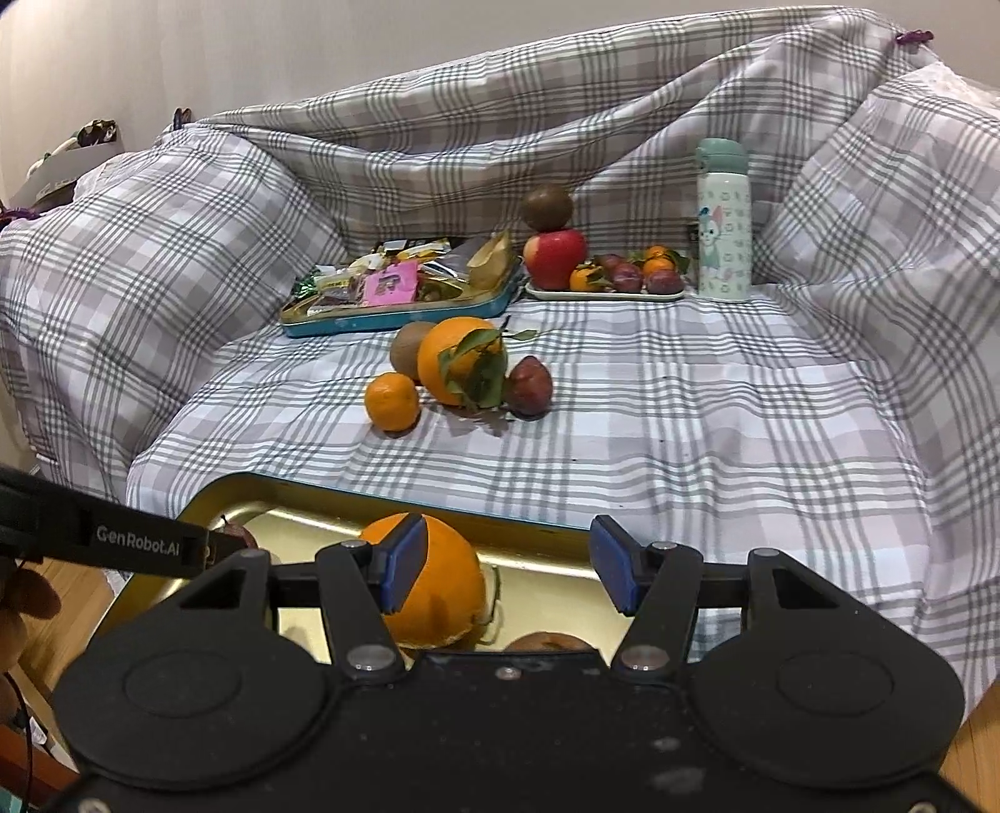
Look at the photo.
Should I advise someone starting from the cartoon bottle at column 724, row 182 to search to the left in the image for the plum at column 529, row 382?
Yes
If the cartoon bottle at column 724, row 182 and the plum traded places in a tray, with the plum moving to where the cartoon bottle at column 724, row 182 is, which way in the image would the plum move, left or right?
Right
